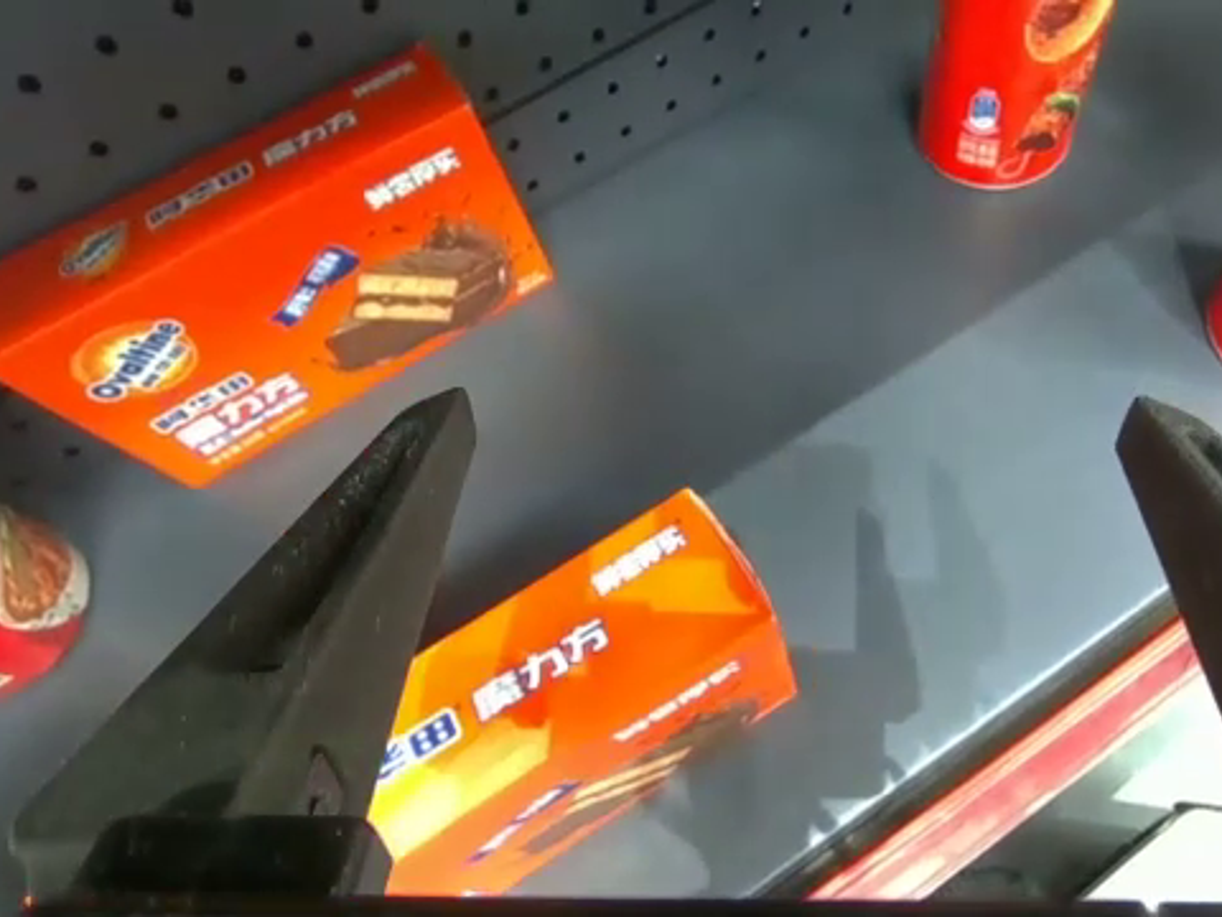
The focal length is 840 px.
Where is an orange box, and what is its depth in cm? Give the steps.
Location: (207, 314)
Opposite edges: (42, 401), (501, 169)
Size in the image = √((501 - 42)² + (401 - 169)²) = 514 px
Physical size ≈ 17.1 cm
Depth = focal length × physical size / size in the image = 840 × 17.1 / 514 = 27.9 cm
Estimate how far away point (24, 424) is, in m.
0.32
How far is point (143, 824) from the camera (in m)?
0.06
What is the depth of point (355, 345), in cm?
33.1
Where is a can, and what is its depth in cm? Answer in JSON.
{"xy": [1017, 47], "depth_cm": 29.5}
